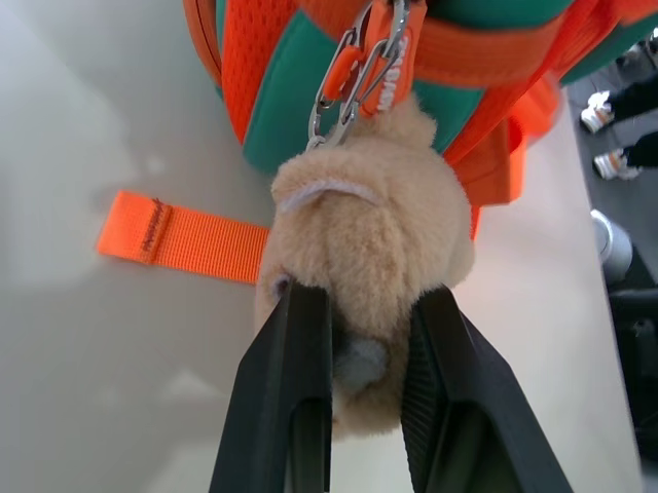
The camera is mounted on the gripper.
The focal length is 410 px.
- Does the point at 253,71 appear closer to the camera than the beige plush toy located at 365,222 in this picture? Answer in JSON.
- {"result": false}
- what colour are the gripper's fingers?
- black
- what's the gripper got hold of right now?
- a fluffy plush toy
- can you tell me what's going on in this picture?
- a black gripper is closing around a fuzzy beige plush keychain clipped to an orange and green bag on a pale tabletop.
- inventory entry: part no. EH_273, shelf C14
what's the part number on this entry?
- the part number is EH_273.
